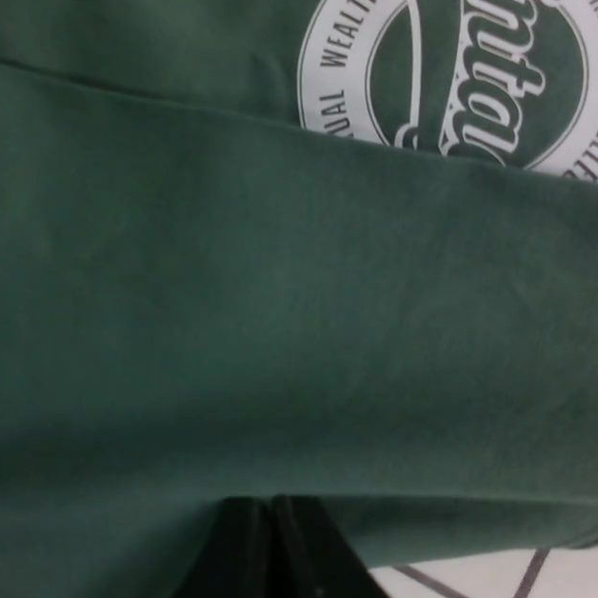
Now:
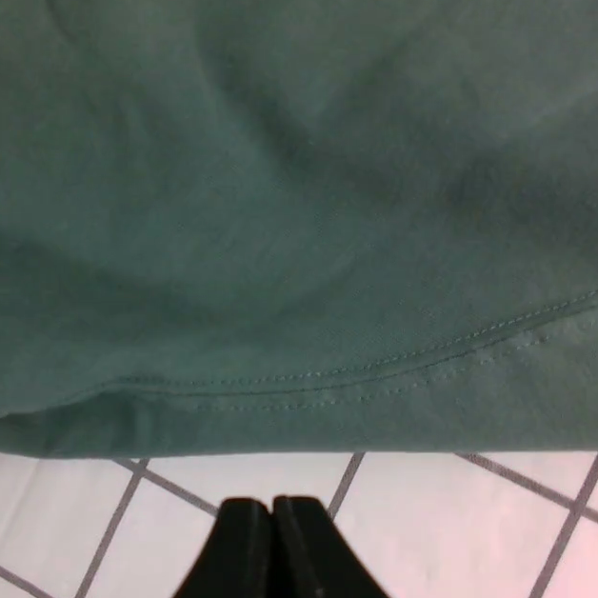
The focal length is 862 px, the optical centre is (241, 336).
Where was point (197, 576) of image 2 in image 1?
on the gripper
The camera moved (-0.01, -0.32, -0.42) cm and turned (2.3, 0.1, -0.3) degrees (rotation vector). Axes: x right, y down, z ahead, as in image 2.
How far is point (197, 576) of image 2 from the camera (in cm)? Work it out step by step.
Match in image 1: it moves with the camera, so can't triangulate
Estimated depth ≈ 9.2 cm
